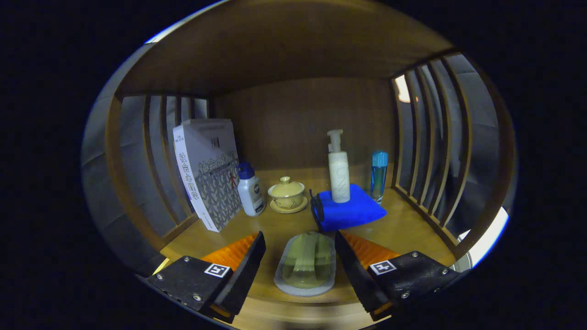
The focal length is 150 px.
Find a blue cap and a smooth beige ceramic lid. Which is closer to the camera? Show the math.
Blue cap: pixel (379, 155), depth ≈ 27.4 cm
Smooth beige ceramic lid: pixel (288, 188), depth ≈ 31.5 cm
Comparison: 27.4 < 31.5
Answer: blue cap
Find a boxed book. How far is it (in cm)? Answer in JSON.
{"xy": [207, 156], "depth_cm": 24.7}
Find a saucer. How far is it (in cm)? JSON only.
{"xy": [276, 207], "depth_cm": 32.3}
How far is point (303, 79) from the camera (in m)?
0.32
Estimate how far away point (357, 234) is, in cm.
22.9
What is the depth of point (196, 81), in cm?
20.5
